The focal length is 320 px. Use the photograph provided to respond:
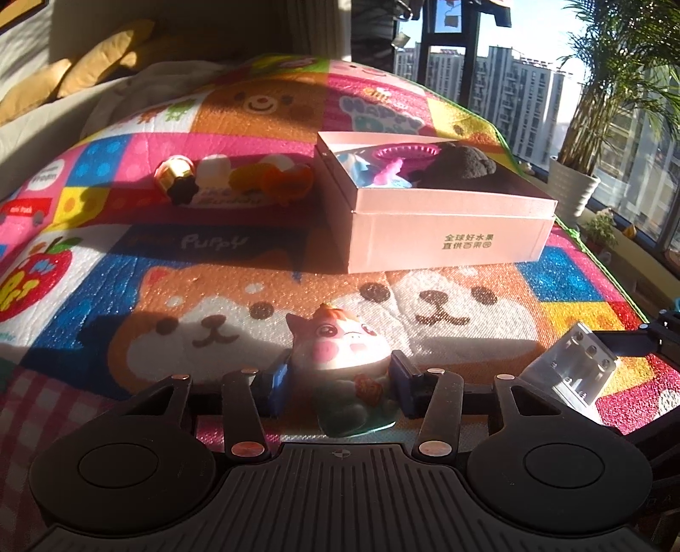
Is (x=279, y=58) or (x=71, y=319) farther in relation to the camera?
(x=279, y=58)

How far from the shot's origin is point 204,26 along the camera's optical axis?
0.77 metres

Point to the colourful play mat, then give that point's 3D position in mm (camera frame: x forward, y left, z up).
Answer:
(213,263), at (243, 104, 13)

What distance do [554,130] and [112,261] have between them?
2.64 meters

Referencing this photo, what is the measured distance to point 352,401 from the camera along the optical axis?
0.12m

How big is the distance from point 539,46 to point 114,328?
104.95 inches

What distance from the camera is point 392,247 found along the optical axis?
9.15 inches

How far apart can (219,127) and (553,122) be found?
8.014 ft

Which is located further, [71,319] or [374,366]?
[71,319]

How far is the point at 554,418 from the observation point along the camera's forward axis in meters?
0.06

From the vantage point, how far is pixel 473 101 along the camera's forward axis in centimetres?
233.4

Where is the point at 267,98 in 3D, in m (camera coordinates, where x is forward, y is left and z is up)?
(0.427, 0.115, 0.281)

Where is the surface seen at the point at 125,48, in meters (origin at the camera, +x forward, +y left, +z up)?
(0.660, 0.726, 0.781)

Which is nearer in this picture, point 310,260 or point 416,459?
point 416,459

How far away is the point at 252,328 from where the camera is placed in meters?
0.19

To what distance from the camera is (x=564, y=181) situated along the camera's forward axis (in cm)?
134.3

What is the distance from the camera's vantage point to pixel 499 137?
0.51m

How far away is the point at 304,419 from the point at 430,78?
3470 millimetres
